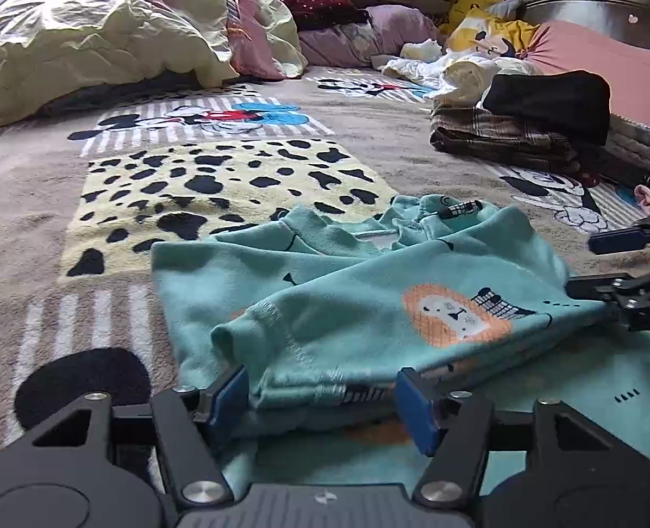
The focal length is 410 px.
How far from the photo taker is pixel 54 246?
0.265m

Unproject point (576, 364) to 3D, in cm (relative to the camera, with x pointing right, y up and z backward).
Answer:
(15.0, -5.8, -20.2)

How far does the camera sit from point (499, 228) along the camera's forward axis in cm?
28.3

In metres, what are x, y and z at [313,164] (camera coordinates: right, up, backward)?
(-0.012, 0.106, -0.424)

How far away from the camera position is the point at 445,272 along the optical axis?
0.799ft

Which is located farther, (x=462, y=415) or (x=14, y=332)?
(x=14, y=332)

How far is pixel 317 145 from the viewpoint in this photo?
0.487 metres

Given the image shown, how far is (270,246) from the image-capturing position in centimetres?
26.5

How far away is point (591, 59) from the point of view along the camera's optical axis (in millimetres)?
897

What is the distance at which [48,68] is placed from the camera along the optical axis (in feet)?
2.000

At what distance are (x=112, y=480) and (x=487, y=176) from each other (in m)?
0.486

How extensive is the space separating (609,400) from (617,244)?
13.7 cm

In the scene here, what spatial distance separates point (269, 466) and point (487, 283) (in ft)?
0.558

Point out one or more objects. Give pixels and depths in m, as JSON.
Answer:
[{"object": "bed", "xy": [29, 216], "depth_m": 0.304}]

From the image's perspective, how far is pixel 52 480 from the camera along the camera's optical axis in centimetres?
5.2

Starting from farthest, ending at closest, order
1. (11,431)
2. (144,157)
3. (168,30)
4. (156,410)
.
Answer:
(168,30), (144,157), (11,431), (156,410)

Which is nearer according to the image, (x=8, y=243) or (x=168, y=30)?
(x=8, y=243)

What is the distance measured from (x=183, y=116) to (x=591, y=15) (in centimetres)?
134.4
